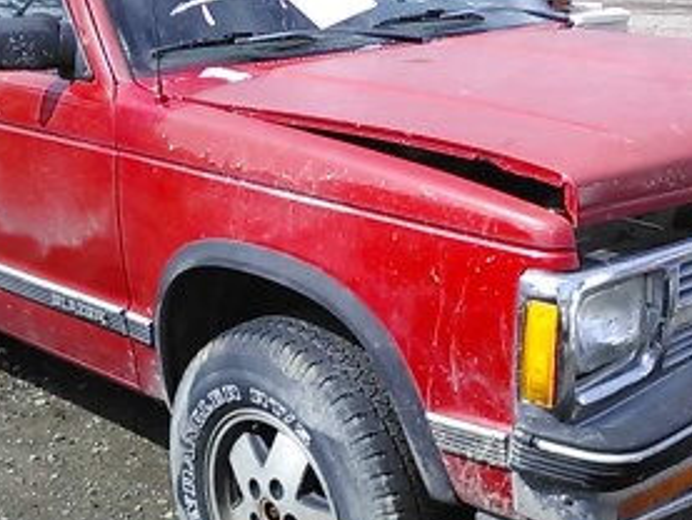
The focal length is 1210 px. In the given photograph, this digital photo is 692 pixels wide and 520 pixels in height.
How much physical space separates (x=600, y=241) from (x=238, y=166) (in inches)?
35.3

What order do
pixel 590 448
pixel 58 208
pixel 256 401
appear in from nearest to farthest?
pixel 590 448, pixel 256 401, pixel 58 208

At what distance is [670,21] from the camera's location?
19.3 m

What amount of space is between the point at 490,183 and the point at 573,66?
795mm

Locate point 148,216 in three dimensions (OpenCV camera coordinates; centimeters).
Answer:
(-51, -11, 319)

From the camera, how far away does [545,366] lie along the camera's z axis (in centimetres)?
229

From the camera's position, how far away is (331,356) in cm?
275

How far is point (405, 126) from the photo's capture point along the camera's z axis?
2.61 meters

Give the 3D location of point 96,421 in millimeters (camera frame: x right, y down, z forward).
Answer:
(-927, 599, 4565)

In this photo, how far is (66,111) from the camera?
134 inches

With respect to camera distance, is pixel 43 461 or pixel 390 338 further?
pixel 43 461

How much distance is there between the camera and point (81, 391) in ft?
15.9

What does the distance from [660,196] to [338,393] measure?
83cm

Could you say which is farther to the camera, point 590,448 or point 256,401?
point 256,401

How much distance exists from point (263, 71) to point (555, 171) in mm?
1151

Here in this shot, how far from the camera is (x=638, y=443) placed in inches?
91.4

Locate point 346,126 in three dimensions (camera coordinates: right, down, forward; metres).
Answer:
(0.00, -0.30, 2.71)

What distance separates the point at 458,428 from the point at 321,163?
0.66 meters

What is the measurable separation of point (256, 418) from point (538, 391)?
0.88m

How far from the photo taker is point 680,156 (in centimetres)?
244

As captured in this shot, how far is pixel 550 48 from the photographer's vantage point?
340 cm

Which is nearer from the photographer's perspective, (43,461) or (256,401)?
(256,401)

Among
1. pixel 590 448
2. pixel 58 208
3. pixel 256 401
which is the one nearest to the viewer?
pixel 590 448
